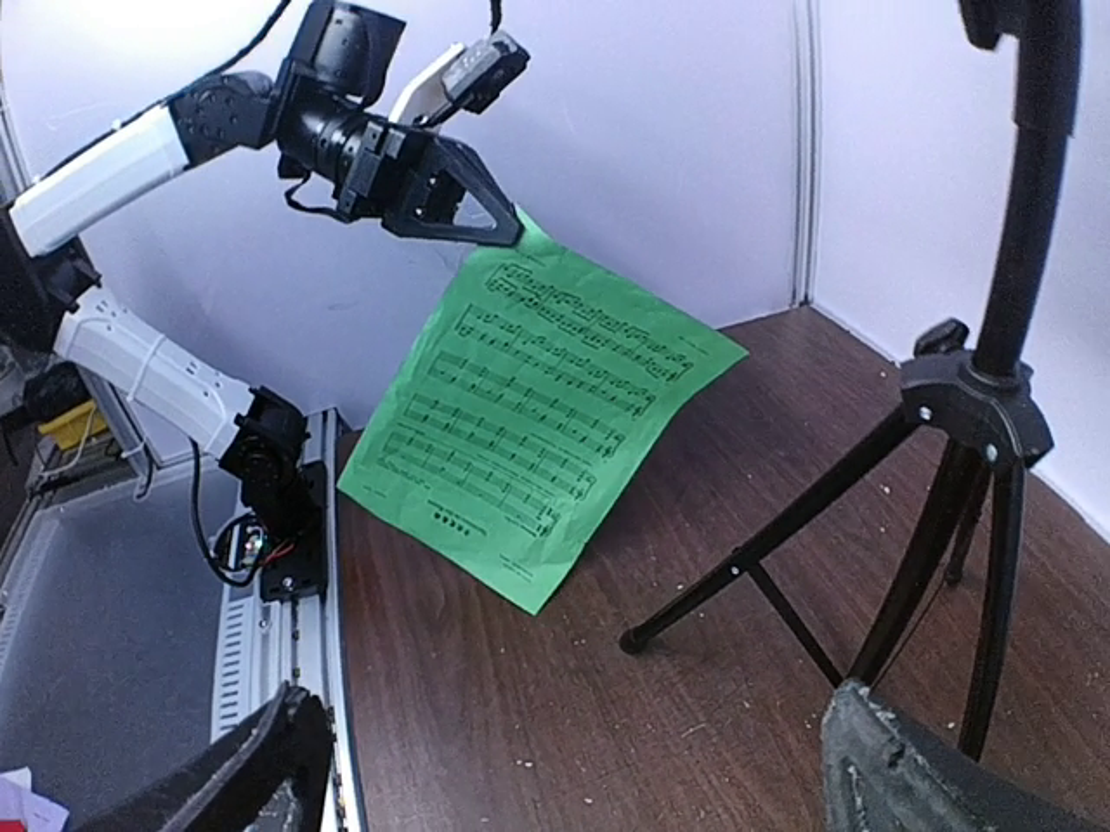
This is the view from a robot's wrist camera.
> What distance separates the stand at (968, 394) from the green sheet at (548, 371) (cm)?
28.0 centimetres
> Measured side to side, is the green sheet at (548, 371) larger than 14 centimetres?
Yep
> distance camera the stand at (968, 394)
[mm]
179 millimetres
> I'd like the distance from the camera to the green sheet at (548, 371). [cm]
41.0 centimetres
